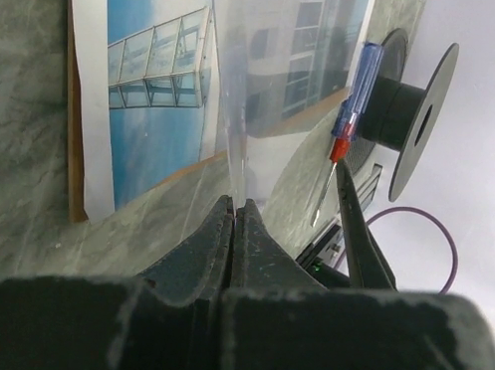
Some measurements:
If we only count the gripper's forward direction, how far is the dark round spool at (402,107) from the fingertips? I'd say 0.267 metres.
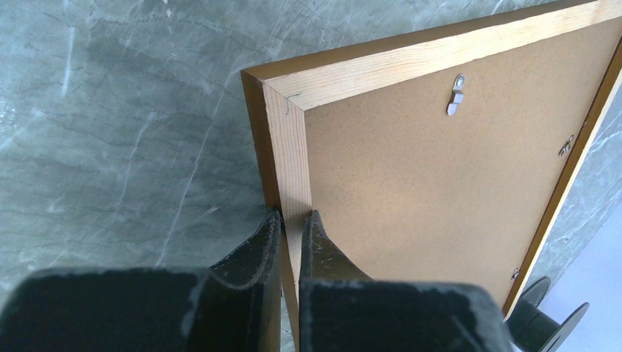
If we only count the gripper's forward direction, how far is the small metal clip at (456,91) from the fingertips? I'd say 0.069 metres.
